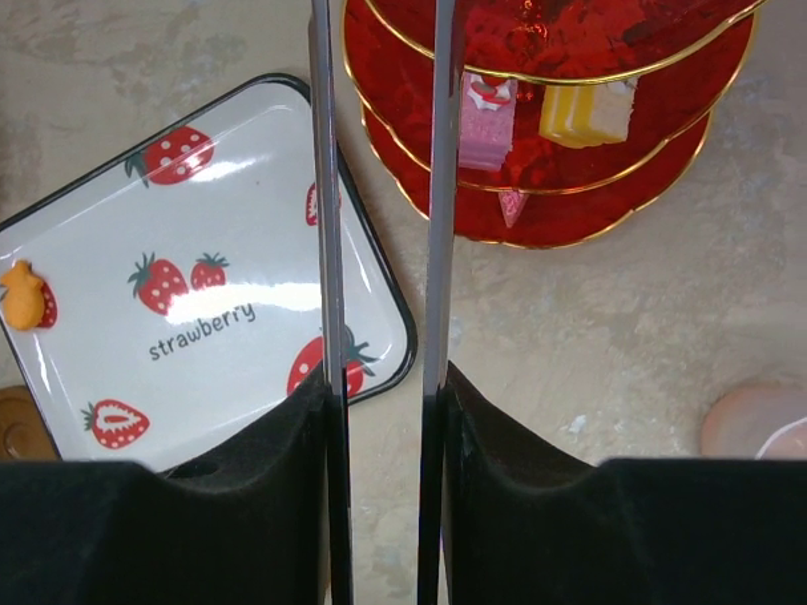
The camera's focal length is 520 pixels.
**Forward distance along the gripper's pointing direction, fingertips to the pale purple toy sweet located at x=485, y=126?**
13.6 centimeters in the pointing direction.

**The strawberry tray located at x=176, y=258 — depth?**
Around 44.9 centimeters.

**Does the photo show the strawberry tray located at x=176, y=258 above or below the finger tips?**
The strawberry tray located at x=176, y=258 appears above the finger tips in the photo.

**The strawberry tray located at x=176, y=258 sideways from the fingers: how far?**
18.3 centimeters left, roughly.

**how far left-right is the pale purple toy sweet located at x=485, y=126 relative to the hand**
Probably 4.5 centimeters right.

